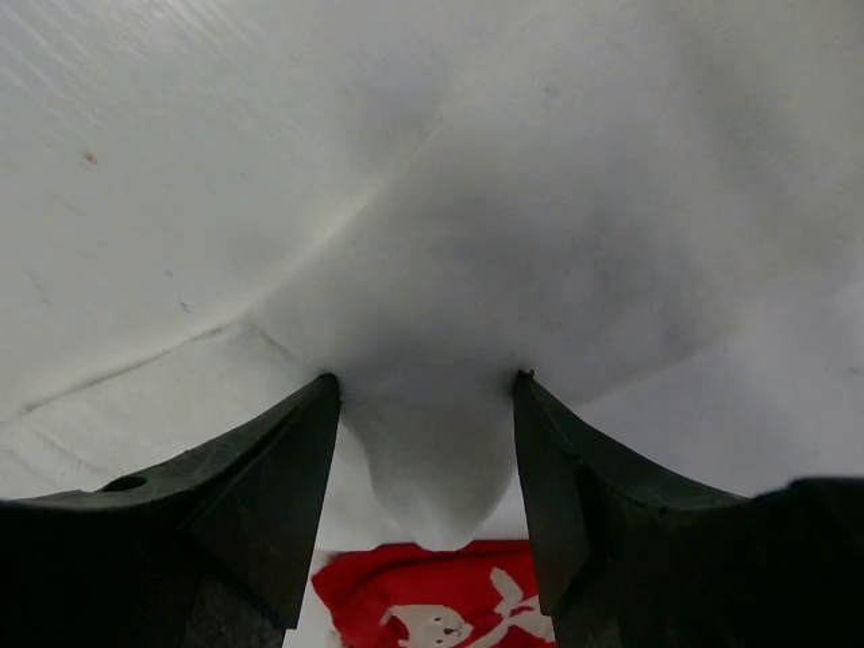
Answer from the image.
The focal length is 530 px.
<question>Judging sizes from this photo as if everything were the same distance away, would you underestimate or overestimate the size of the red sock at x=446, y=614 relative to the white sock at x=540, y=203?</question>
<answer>underestimate</answer>
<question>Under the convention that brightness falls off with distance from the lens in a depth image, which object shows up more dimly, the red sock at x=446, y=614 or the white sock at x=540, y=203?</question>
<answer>the red sock</answer>
